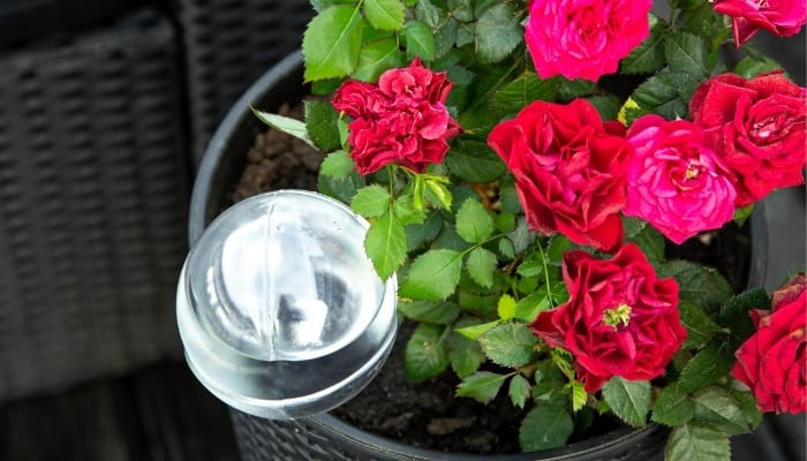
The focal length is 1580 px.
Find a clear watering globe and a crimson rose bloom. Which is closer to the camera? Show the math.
Clear watering globe: pixel (285, 305), depth ≈ 57.0 cm
Crimson rose bloom: pixel (567, 169), depth ≈ 51.3 cm
Compare the depths: 51.3 < 57.0
Answer: crimson rose bloom
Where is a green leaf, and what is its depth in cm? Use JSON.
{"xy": [332, 43], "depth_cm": 58.5}
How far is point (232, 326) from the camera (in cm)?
57.1
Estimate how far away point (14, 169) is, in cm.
84.2
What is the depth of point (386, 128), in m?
0.542
